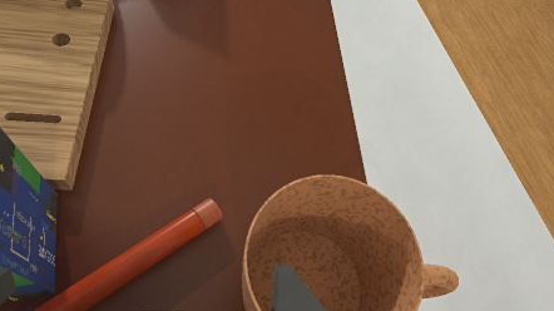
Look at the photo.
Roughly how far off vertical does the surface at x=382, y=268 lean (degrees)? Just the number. 4
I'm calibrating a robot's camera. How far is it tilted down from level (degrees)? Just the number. 61
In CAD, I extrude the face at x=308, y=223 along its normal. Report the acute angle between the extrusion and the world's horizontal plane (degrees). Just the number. 5
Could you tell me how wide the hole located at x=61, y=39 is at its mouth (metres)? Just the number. 0.011
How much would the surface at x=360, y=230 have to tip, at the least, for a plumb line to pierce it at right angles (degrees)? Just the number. 86
